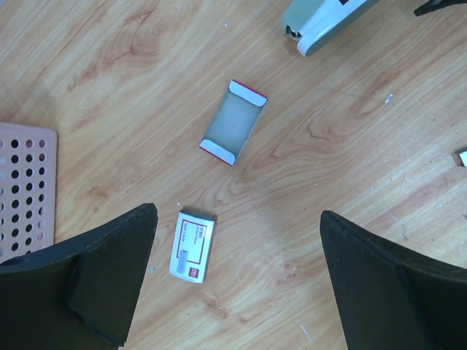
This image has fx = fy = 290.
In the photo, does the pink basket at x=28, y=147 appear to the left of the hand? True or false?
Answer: True.
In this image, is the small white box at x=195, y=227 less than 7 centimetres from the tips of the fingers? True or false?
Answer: False.
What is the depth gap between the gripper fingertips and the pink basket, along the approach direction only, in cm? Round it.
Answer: About 12 centimetres.
